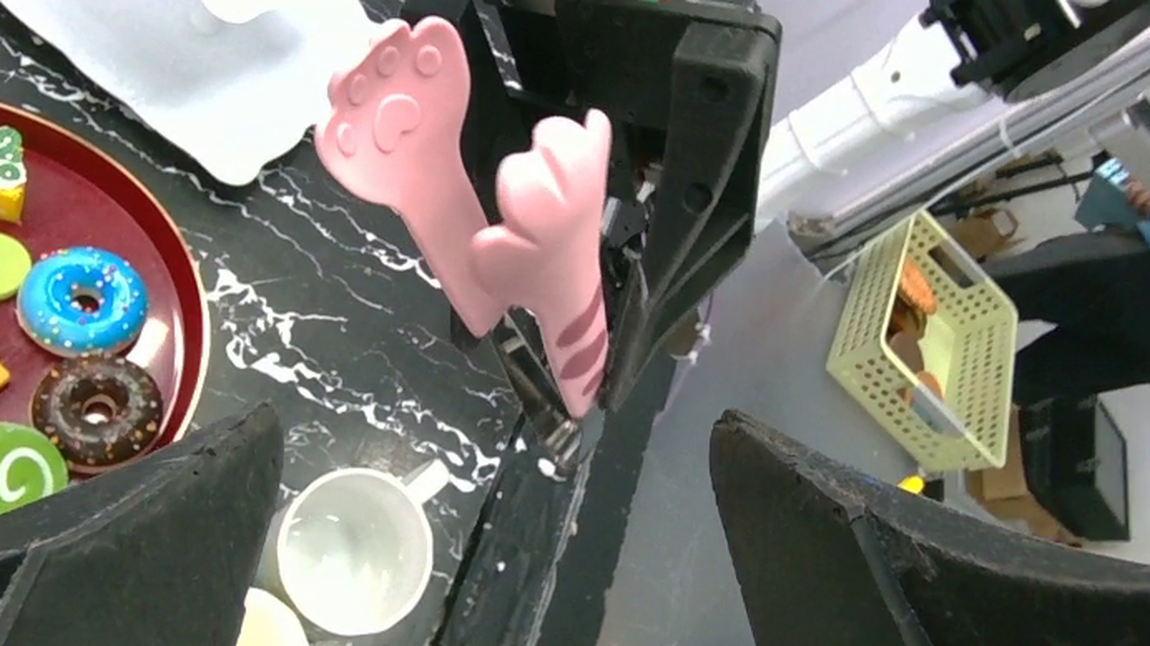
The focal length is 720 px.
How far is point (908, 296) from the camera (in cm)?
90.2
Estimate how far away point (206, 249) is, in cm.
50.5
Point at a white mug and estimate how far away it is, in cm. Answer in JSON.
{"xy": [348, 555], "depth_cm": 42.1}
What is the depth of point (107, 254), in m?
0.438
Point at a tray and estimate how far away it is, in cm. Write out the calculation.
Pixel: (949, 430)
Opposite edges: (855, 269), (1007, 426)
Size in pixels = √((1007 − 855)² + (426 − 269)²) = 219 px
Real size ≈ 25.0 cm
Depth = focal length × real size ÷ size in pixels = 720 × 25.0 ÷ 219 = 82.2 cm
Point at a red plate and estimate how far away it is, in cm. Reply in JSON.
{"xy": [93, 208], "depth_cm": 47.0}
